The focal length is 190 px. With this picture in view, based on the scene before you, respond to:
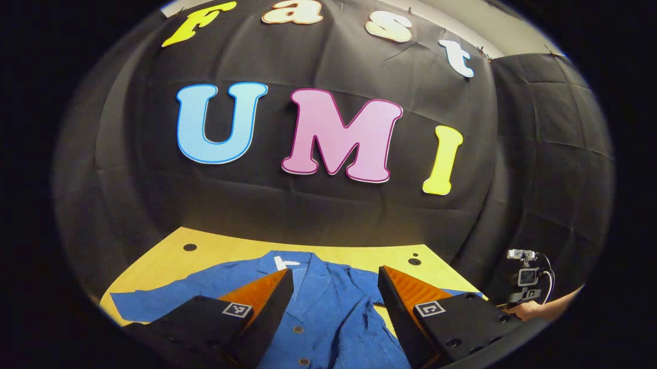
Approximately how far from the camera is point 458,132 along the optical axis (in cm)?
58.6

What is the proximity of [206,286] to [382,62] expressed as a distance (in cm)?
89.8

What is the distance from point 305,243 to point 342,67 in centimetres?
70.5

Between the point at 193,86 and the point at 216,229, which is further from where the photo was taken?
the point at 216,229

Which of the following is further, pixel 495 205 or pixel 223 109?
pixel 495 205

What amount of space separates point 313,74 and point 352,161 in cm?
33.6

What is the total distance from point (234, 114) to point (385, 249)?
765mm

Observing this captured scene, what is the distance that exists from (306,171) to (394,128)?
1.067 ft

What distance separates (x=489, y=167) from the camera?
65.8cm

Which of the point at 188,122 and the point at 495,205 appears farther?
the point at 495,205

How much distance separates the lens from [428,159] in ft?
2.005

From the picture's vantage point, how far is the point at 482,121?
0.579m

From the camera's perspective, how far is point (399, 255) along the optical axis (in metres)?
0.642

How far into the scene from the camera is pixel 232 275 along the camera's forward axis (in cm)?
40.7

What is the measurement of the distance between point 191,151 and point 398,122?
0.688m

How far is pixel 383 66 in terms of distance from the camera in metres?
0.487

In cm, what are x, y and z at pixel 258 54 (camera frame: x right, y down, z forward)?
(-22.0, -45.9, 42.4)

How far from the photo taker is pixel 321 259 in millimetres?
591

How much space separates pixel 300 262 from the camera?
51.9cm

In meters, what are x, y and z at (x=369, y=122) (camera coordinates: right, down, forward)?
(0.123, -0.219, 0.544)

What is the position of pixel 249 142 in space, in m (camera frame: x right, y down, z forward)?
(-0.237, -0.143, 0.521)
